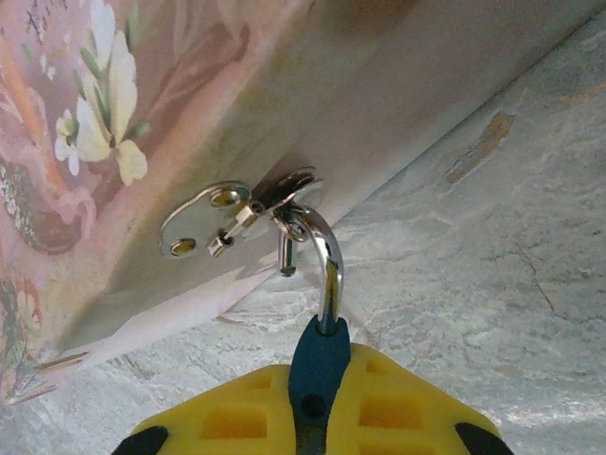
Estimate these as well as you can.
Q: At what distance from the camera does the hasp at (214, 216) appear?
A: approximately 7.9 cm
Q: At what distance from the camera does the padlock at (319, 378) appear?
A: approximately 7.8 cm
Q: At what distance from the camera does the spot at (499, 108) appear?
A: approximately 11.0 cm
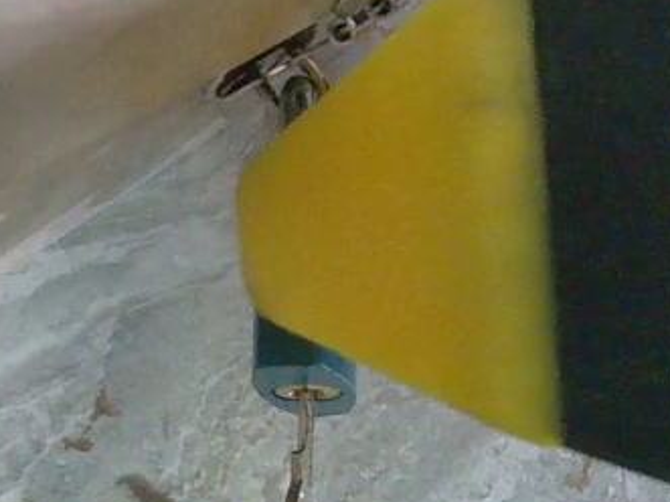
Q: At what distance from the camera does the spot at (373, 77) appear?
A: approximately 6.3 cm
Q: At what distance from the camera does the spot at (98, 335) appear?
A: approximately 13.2 cm
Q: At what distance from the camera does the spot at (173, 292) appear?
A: approximately 14.5 cm
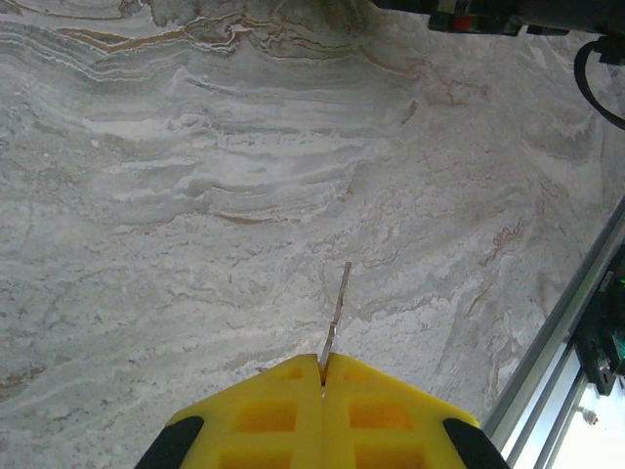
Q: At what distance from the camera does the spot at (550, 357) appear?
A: approximately 31.0 cm
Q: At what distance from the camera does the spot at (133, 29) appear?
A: approximately 14.2 cm
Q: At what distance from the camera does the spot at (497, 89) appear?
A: approximately 31.4 cm
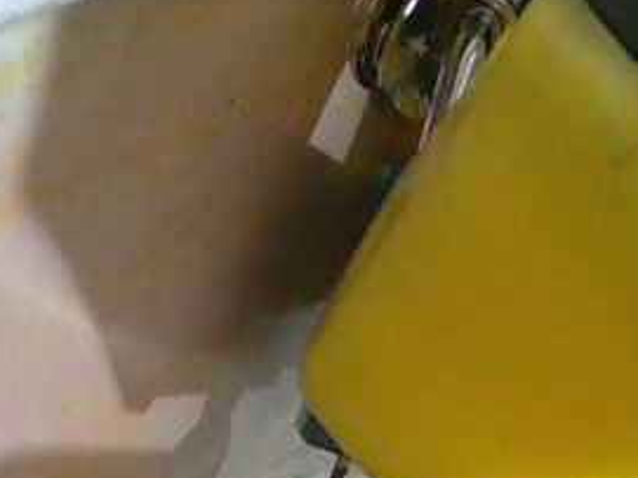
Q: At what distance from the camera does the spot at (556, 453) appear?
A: approximately 6.4 cm
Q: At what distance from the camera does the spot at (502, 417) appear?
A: approximately 6.5 cm
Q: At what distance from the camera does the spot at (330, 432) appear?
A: approximately 7.4 cm
